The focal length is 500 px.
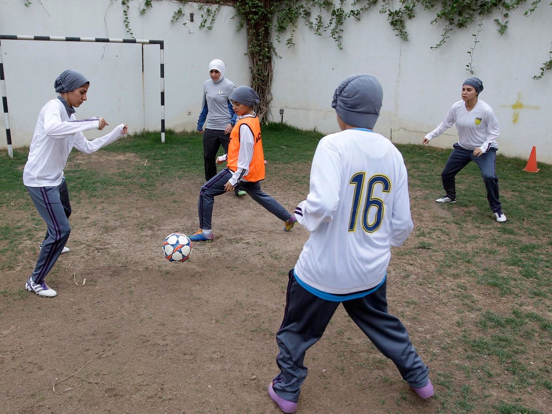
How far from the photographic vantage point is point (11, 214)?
6.33m

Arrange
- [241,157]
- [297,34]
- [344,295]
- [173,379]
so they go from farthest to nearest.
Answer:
[297,34] > [241,157] > [173,379] > [344,295]

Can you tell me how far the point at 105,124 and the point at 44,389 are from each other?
213 centimetres

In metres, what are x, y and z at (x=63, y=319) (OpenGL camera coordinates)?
(-1.73, -0.91, -3.99)

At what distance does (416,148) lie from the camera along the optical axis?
1083cm

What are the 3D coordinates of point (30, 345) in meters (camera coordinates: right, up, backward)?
(-1.82, -1.02, -3.62)

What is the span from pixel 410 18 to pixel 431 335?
861 centimetres

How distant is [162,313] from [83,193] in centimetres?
390

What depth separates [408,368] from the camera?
2978 millimetres

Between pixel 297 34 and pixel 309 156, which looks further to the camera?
pixel 297 34

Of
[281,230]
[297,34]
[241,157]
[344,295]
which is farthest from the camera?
[297,34]

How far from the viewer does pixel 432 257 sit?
536 centimetres

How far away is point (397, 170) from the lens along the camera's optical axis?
8.77ft

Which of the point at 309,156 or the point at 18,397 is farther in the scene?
the point at 309,156

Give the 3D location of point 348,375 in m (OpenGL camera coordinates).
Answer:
(0.49, -1.15, -3.39)

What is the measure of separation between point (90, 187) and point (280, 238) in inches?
138

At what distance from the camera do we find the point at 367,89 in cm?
259

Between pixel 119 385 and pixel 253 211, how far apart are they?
3908 millimetres

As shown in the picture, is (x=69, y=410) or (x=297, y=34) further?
(x=297, y=34)

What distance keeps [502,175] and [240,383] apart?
704 centimetres

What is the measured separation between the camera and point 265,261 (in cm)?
522

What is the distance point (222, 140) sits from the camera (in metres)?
7.29

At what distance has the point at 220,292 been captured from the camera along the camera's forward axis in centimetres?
451
